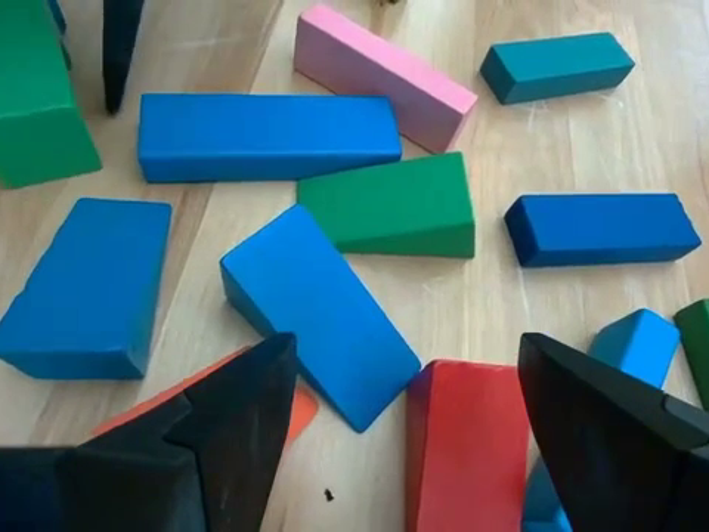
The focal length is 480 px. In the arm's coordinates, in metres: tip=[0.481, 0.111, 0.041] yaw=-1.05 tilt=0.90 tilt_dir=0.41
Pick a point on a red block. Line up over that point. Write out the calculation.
Red block: at (463, 442)
Where the gripper would land: (382, 393)
Error right in the picture ≈ 0.018 m
Error up in the picture ≈ -0.016 m
Picture right, in the arm's axes = (cos(yaw), sin(yaw)) = (cos(-1.05), sin(-1.05)) = (0.498, -0.867)
Picture up, in the arm's axes = (-sin(yaw), cos(yaw)) = (0.867, 0.498)
Move = error right × picture right + error up × picture up = 0.018 × (0.498, -0.867) + (-0.016) × (0.867, 0.498) = (-0.005, -0.024) m
Target = tip + move = (0.481, 0.111) + (-0.005, -0.024) = (0.476, 0.087) m
Length of the move = √((-0.005)² + (-0.024)²) = 0.025 m
Lined up already (within 0.02 m)? 0.025 ≥ 0.02, so no
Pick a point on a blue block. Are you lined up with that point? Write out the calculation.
Blue block: at (316, 314)
Where the gripper would land: (382, 393)
Error right in the picture ≈ -0.021 m
Error up in the picture ≈ 0.018 m
Picture right, in the arm's axes = (cos(yaw), sin(yaw)) = (cos(-1.05), sin(-1.05)) = (0.498, -0.867)
Picture up, in the arm's axes = (-sin(yaw), cos(yaw)) = (0.867, 0.498)
Move = error right × picture right + error up × picture up = -0.021 × (0.498, -0.867) + 0.018 × (0.867, 0.498) = (0.005, 0.027) m
Target = tip + move = (0.481, 0.111) + (0.005, 0.027) = (0.486, 0.138) m
Length of the move = √(0.005² + 0.027²) = 0.027 m
Lined up (within 0.02 m)? 0.027 ≥ 0.02, so no
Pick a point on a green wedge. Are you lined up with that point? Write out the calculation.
Green wedge: at (390, 207)
Where the gripper would land: (382, 393)
Error right in the picture ≈ 0.002 m
Error up in the picture ≈ 0.059 m
Picture right, in the arm's axes = (cos(yaw), sin(yaw)) = (cos(-1.05), sin(-1.05)) = (0.498, -0.867)
Picture up, in the arm's axes = (-sin(yaw), cos(yaw)) = (0.867, 0.498)
Move = error right × picture right + error up × picture up = 0.002 × (0.498, -0.867) + 0.059 × (0.867, 0.498) = (0.052, 0.028) m
Target = tip + move = (0.481, 0.111) + (0.052, 0.028) = (0.533, 0.139) m
Length of the move = √(0.052² + 0.028²) = 0.059 m
Lined up (within 0.02 m)? 0.059 ≥ 0.02, so no
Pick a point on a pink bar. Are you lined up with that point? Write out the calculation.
Pink bar: at (384, 77)
Where the gripper would land: (382, 393)
Error right in the picture ≈ -0.001 m
Error up in the picture ≈ 0.113 m
Picture right, in the arm's axes = (cos(yaw), sin(yaw)) = (cos(-1.05), sin(-1.05)) = (0.498, -0.867)
Picture up, in the arm's axes = (-sin(yaw), cos(yaw)) = (0.867, 0.498)
Move = error right × picture right + error up × picture up = -0.001 × (0.498, -0.867) + 0.113 × (0.867, 0.498) = (0.097, 0.057) m
Target = tip + move = (0.481, 0.111) + (0.097, 0.057) = (0.578, 0.168) m
Length of the move = √(0.097² + 0.057²) = 0.113 m
Lined up (within 0.02 m)? 0.113 ≥ 0.02, so no
